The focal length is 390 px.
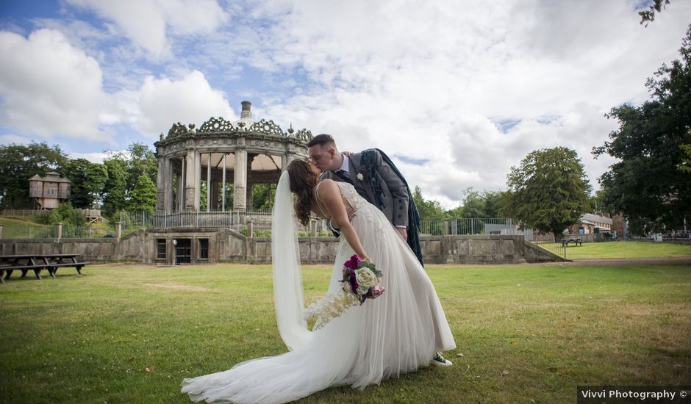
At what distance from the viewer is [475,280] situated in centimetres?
1266

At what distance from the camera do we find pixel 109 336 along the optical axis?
17.4 ft

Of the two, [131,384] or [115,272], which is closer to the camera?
[131,384]

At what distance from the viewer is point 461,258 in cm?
2177

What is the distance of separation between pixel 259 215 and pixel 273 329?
22247 millimetres

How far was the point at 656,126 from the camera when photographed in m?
17.6

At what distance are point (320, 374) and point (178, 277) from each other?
1327cm

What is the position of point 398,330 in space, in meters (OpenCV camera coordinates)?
(0.51, 1.24, 3.76)

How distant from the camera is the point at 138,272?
17.7m

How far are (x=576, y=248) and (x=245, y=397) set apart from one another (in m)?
43.6

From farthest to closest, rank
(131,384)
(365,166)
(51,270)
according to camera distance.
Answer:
(51,270) → (365,166) → (131,384)

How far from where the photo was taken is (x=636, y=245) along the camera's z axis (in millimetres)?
37719

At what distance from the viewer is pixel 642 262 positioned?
66.5ft

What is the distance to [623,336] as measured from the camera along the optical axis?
15.5 feet

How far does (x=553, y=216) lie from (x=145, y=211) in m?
38.9

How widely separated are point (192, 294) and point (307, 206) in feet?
23.7

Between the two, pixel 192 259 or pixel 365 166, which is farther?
pixel 192 259

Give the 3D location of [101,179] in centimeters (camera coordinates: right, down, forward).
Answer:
(-3799, -350, 6066)

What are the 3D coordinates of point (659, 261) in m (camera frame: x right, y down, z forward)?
(16.53, 3.15, 20.47)

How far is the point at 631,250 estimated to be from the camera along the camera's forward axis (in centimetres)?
3272

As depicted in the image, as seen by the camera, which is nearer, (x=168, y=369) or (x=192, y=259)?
(x=168, y=369)

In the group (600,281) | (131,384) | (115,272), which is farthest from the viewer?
(115,272)

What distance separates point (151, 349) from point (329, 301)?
8.53 feet
